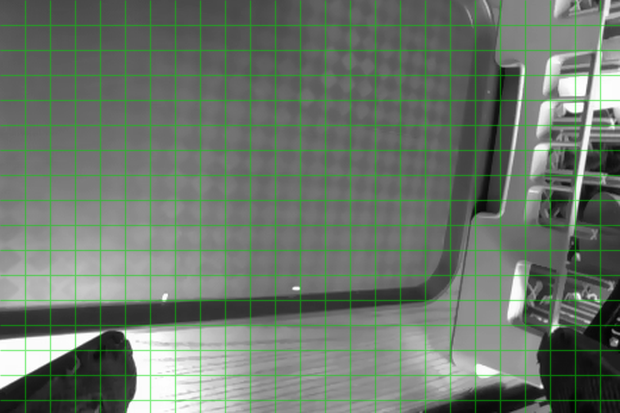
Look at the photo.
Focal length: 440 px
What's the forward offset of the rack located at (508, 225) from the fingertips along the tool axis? 0.291 meters
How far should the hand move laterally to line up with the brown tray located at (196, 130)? left 0.090 meters
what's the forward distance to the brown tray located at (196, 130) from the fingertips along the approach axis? 0.211 meters
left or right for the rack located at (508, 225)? right
